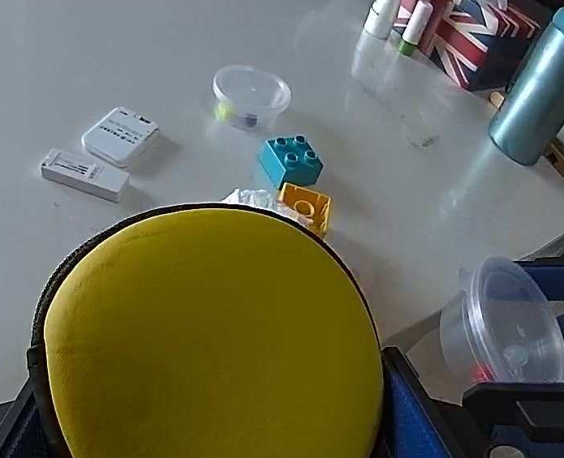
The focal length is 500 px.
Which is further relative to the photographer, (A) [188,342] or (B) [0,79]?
(B) [0,79]

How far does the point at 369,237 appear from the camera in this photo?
13.45 inches

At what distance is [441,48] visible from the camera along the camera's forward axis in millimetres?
540

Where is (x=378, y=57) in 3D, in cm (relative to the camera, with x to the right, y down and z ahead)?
(11.0, -18.9, 52.4)

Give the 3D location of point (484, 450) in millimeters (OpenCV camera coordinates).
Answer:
(38, 39, 79)

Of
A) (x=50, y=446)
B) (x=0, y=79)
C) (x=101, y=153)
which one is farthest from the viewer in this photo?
(x=0, y=79)

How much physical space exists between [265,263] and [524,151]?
0.448 meters

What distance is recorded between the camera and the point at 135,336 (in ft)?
0.278

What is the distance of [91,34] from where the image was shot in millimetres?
409

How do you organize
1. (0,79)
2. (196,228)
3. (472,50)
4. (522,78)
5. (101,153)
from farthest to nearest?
(472,50) > (522,78) > (0,79) > (101,153) > (196,228)

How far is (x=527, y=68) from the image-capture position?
16.83 inches

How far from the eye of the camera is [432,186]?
15.72 inches

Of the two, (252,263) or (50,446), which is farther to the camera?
(252,263)

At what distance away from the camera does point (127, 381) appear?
0.081 m

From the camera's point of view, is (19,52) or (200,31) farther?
(200,31)

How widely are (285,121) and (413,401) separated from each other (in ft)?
1.070

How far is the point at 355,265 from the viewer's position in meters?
0.321

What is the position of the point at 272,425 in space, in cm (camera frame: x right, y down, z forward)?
(-0.1, 3.6, 8.7)

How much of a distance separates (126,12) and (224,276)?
0.441m

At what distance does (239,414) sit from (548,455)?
0.823 ft

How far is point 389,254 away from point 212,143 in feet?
0.487

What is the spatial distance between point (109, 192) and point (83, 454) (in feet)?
0.780

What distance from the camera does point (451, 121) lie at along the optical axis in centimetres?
47.8
